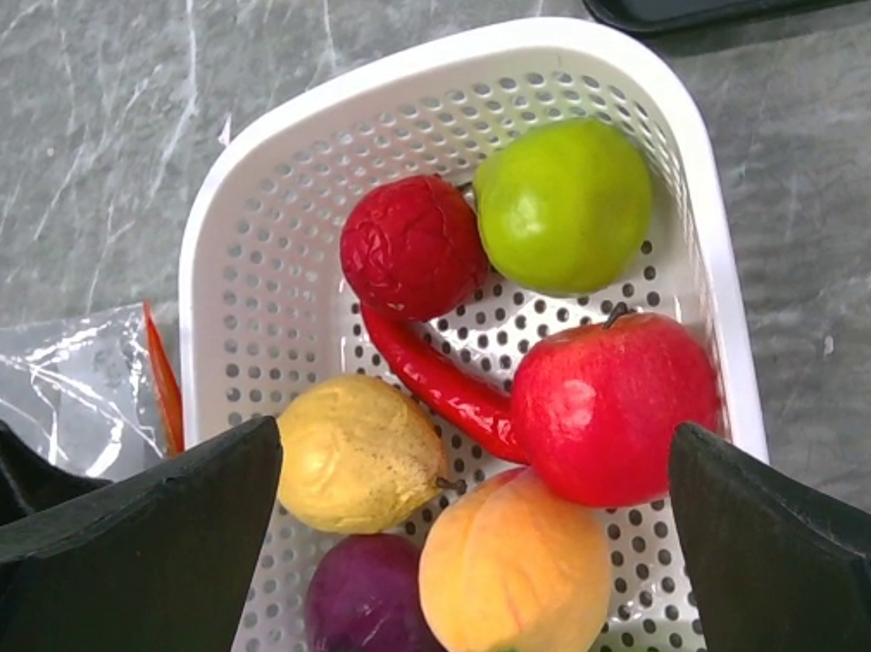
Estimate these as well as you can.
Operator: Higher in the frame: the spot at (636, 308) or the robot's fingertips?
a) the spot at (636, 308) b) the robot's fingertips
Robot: a
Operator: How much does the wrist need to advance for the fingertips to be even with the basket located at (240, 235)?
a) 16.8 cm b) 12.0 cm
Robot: a
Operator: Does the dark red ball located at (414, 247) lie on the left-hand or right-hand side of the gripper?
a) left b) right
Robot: a
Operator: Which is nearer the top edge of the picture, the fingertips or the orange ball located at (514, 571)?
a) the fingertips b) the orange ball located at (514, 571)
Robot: a
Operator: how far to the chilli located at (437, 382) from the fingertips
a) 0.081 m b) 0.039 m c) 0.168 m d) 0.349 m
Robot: c
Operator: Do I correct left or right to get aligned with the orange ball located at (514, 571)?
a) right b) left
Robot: a
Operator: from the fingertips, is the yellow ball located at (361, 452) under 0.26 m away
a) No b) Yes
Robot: b
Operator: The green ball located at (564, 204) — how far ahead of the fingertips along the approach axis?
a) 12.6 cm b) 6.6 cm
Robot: a
